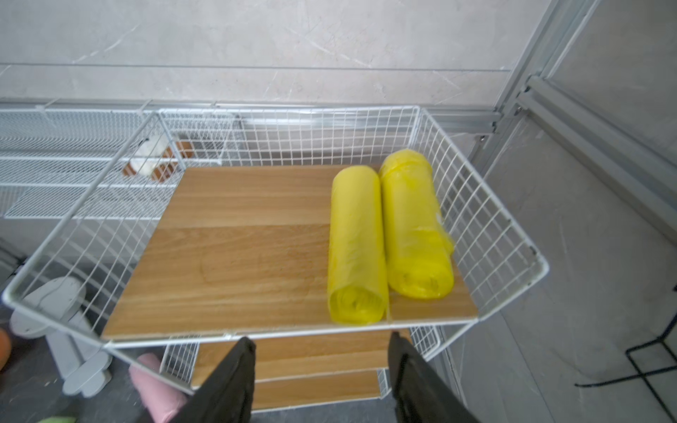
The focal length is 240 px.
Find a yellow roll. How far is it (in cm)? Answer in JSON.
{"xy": [358, 284], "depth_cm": 15.1}
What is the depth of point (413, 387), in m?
0.070
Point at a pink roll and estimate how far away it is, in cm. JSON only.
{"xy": [163, 398], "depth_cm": 44.5}
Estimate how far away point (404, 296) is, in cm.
19.8
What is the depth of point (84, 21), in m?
0.311
